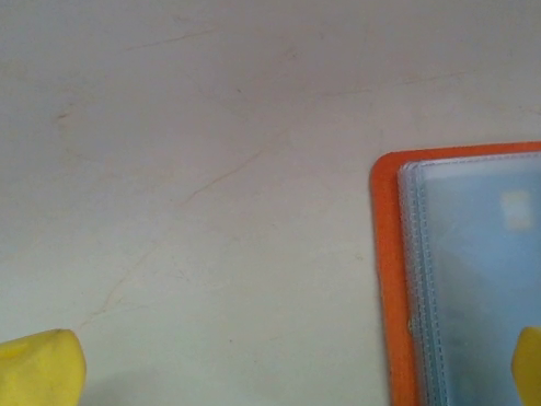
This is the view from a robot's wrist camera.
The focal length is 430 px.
spatial distance pixel [13, 234] to pixel [223, 378] (cm): 7.1
viewer distance to pixel [223, 378] (cm): 12.2
distance between pixel [521, 79] and pixel [404, 45] (cm): 4.0
distance from camera to pixel [13, 234] (cm): 12.4
